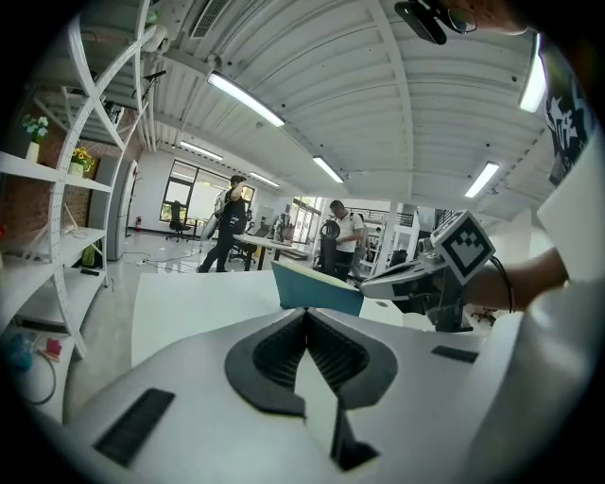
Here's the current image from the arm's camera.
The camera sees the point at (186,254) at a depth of 8.6 feet.
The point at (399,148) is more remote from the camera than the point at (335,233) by 2.6 feet.
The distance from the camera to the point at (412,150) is 5.7 feet.
